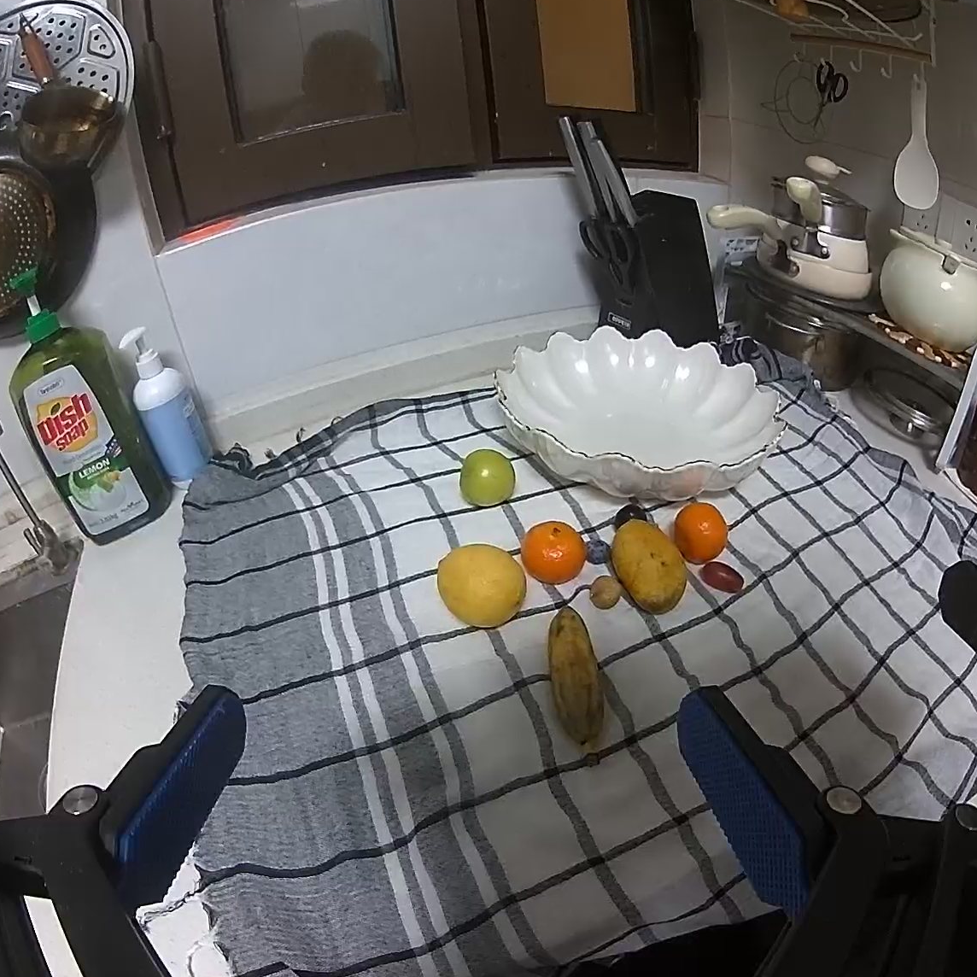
Q1. Suppose an object were set at the exact midpoint of the green apple and the mango. Would it show up left of the green apple in the image?
A1. no

Q2. Is the blue pump bottle at (171,413)'s pixel column index in the image higher than the red date-like fruit at (722,576)'s?
A2. no

Q3. Want the mango farther from the image centre? Push it from which side, right or left?
A3. left

Q4. In the image, which direction should the green apple be nudged to increase its distance from the black knife block at (656,260), right or left?
A4. left

Q5. Which would be the incorrect pick if the instruction was 'take the one on the right in this view', the lemon or the red date-like fruit at (722,576)?
A5. the lemon

Q6. Splitting the picture with one vertical line so the black knife block at (656,260) and the blue pump bottle at (171,413) land on different sides, which side gets the black knife block at (656,260): left or right?
A6. right

